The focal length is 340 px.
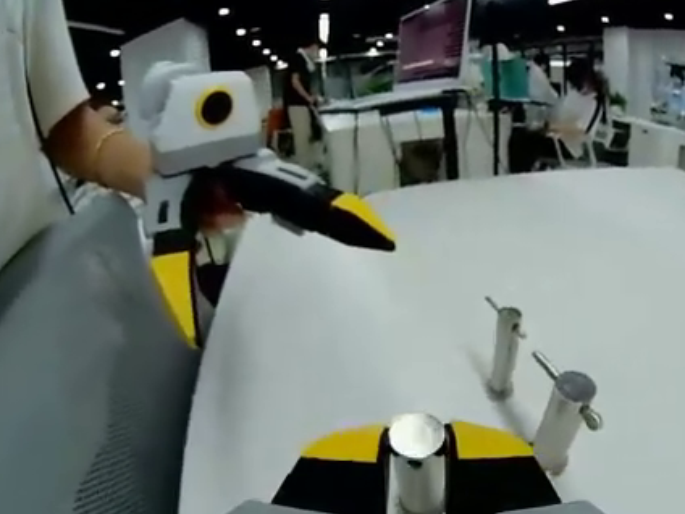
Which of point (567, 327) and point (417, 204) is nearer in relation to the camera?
point (567, 327)

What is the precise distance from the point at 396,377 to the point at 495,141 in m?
1.948

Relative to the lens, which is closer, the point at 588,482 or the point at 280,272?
the point at 588,482

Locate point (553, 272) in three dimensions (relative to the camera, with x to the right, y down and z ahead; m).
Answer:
(0.208, 0.014, 0.294)

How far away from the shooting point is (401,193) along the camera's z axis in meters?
0.586

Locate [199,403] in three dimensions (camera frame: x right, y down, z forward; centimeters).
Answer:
(-11.1, 10.5, 22.3)

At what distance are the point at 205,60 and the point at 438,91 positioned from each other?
15.666 ft

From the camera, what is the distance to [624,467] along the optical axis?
11.0 centimetres

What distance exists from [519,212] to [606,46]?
6.353 meters

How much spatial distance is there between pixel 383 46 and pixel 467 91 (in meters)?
5.342

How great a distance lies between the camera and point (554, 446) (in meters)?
0.118

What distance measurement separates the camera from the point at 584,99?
5.337 ft

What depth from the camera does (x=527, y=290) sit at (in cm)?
27.7

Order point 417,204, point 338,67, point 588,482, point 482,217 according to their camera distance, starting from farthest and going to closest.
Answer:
1. point 338,67
2. point 417,204
3. point 482,217
4. point 588,482

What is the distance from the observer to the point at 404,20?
81.6 centimetres

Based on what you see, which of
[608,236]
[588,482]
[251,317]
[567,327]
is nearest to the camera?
[588,482]

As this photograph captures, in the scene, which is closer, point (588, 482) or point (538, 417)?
point (588, 482)

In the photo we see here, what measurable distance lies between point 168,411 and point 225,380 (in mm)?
62

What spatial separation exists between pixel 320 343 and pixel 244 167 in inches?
5.71

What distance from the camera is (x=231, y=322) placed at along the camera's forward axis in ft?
1.025

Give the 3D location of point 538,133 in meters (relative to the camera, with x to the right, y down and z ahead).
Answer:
(1.306, -0.881, 1.966)

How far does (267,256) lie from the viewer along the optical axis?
43.5 centimetres

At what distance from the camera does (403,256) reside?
375mm
